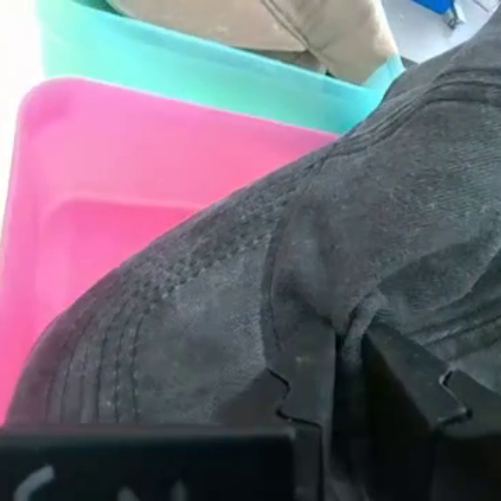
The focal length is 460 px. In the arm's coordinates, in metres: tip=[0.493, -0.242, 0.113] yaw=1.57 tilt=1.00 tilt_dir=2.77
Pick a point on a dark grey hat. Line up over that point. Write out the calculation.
Dark grey hat: at (409, 209)
Going straight down, the gripper lands at: (345, 332)
Gap right in the picture ≈ 0.002 m
Gap up in the picture ≈ 0.021 m
Picture right, in the arm's axes = (cos(yaw), sin(yaw)) = (cos(1.57), sin(1.57)) = (0.001, 1.000)
Picture up, in the arm's axes = (-sin(yaw), cos(yaw)) = (-1.000, 0.001)
Move = gap right * picture right + gap up * picture up = 0.002 * (0.001, 1.000) + 0.021 * (-1.000, 0.001) = (-0.021, 0.002) m
Goal = tip + move = (0.493, -0.242) + (-0.021, 0.002) = (0.472, -0.240) m
Length of the move = sqrt((-0.021)^2 + 0.002^2) = 0.021 m
Lined up before the move (within 0.02 m)? 0.021 >= 0.02, so no
